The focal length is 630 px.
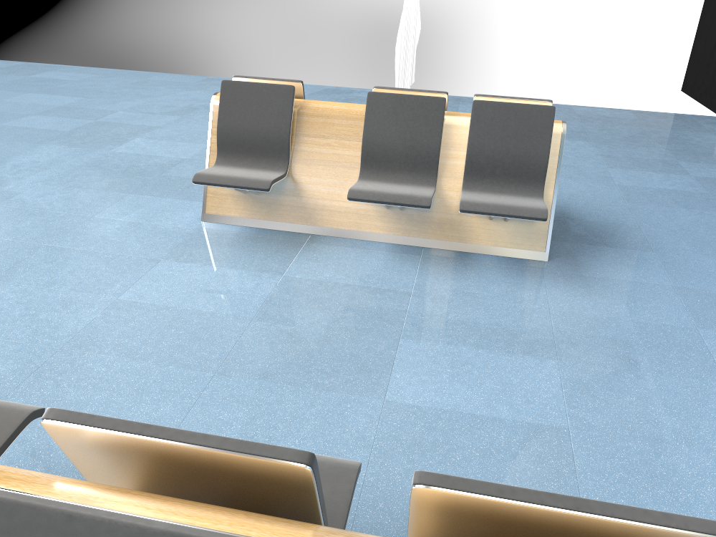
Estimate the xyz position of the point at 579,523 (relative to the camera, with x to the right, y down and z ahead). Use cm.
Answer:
(34, 39, 98)

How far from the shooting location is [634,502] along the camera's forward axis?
2168 millimetres

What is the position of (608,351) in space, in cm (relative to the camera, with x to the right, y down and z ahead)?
(120, 40, 303)

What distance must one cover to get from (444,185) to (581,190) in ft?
5.93

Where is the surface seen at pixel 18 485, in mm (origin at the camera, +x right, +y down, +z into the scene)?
(-582, 373, 1088)

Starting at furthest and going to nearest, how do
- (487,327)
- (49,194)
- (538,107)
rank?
(49,194)
(538,107)
(487,327)

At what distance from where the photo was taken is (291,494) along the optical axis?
3.68 feet

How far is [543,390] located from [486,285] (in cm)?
98

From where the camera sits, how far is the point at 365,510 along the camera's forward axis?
208cm

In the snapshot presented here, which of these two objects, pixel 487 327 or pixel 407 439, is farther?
pixel 487 327

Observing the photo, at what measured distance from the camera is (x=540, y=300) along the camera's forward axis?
3.47 m

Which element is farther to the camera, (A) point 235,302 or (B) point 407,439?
(A) point 235,302

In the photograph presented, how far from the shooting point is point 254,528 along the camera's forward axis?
1030 millimetres

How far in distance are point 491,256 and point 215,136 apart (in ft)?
6.45

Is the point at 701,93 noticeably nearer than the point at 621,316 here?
No

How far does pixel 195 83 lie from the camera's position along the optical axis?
29.0 ft

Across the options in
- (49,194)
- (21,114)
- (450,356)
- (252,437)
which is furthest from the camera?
(21,114)

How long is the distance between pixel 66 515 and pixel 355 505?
1.34 m

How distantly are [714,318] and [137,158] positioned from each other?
4.54m

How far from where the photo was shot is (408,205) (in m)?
3.66

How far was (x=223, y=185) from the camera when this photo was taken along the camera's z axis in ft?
12.6

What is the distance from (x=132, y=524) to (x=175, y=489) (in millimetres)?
330

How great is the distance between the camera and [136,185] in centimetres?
489
